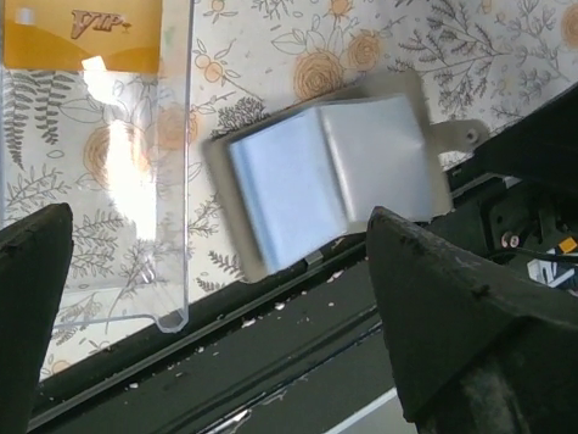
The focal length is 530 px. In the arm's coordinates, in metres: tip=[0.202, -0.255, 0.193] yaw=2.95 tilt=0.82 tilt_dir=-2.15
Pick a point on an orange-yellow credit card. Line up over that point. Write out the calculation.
Orange-yellow credit card: at (82, 16)
Where the gripper would land: (105, 145)
Gap right in the image ≈ -0.013 m
Gap up in the image ≈ 0.074 m
Image right, in the arm's axes = (cos(yaw), sin(yaw)) = (cos(2.95), sin(2.95)) = (-0.982, 0.190)
Image up, in the arm's axes = (-sin(yaw), cos(yaw)) = (-0.190, -0.982)
Move = gap right · image right + gap up · image up = -0.013 · (-0.982, 0.190) + 0.074 · (-0.190, -0.982) = (-0.001, -0.075) m
Goal = tip + move = (0.202, -0.255) + (-0.001, -0.075) = (0.201, -0.330) m
Distance to move = √((-0.001)² + (-0.075)²) = 0.075 m
Lined up to begin with (within 0.02 m)? 0.075 ≥ 0.02, so no
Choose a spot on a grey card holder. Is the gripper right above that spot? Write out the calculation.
Grey card holder: at (336, 156)
Where the gripper would land: (105, 145)
Gap right in the image ≈ 0.156 m
Gap up in the image ≈ -0.013 m
Image right, in the arm's axes = (cos(yaw), sin(yaw)) = (cos(2.95), sin(2.95)) = (-0.982, 0.190)
Image up, in the arm's axes = (-sin(yaw), cos(yaw)) = (-0.190, -0.982)
Move = gap right · image right + gap up · image up = 0.156 · (-0.982, 0.190) + (-0.013) · (-0.190, -0.982) = (-0.151, 0.042) m
Goal = tip + move = (0.202, -0.255) + (-0.151, 0.042) = (0.051, -0.213) m
Distance to move = √((-0.151)² + 0.042²) = 0.157 m
Lined up (within 0.02 m)? 0.157 ≥ 0.02, so no
